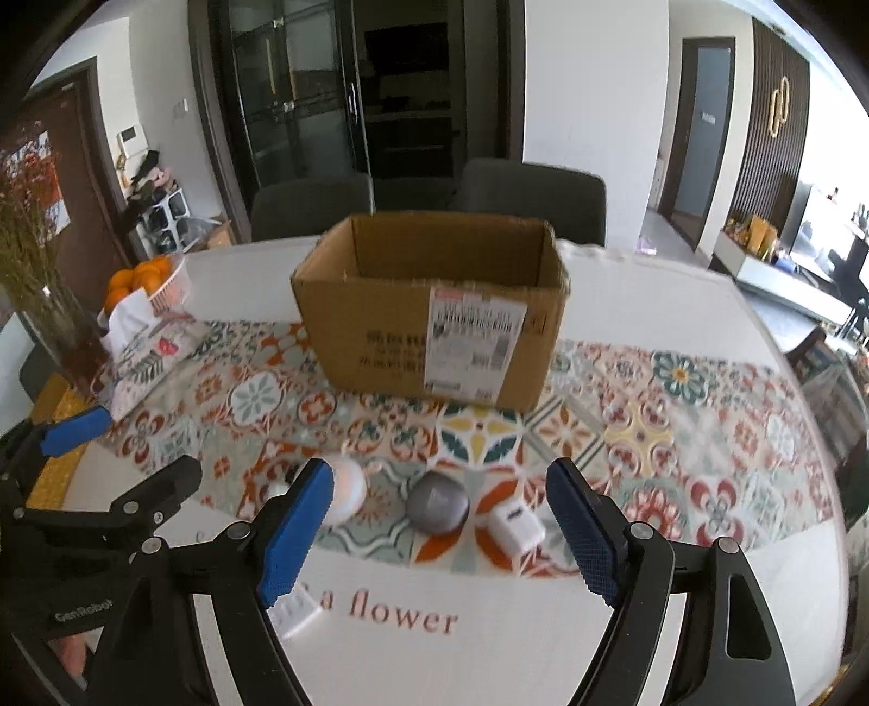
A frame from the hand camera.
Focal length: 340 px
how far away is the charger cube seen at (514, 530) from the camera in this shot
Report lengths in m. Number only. 0.225
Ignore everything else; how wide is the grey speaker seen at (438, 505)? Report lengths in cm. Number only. 5.4
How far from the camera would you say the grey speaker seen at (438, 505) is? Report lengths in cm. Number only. 25.8
